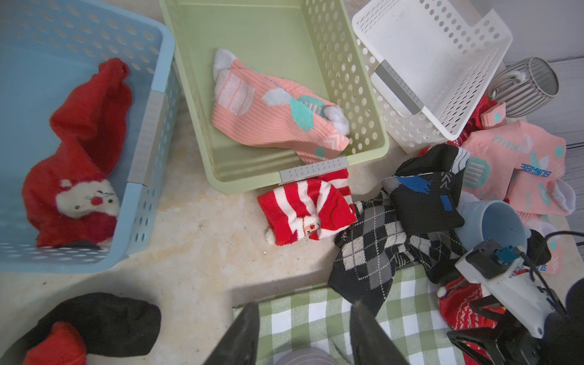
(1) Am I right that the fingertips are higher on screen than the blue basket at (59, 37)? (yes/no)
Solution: No
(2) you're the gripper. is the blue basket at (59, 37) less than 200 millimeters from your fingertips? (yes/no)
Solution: No
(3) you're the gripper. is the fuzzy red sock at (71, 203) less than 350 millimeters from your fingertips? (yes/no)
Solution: Yes
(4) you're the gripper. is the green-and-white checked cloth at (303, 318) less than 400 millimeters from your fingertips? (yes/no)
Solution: Yes
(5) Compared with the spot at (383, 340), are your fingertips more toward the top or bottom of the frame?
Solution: Top
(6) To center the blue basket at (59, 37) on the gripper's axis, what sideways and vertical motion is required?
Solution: 244 millimeters left; 127 millimeters up
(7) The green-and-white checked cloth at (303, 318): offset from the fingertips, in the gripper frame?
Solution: 5 millimeters right; 153 millimeters down; 96 millimeters forward
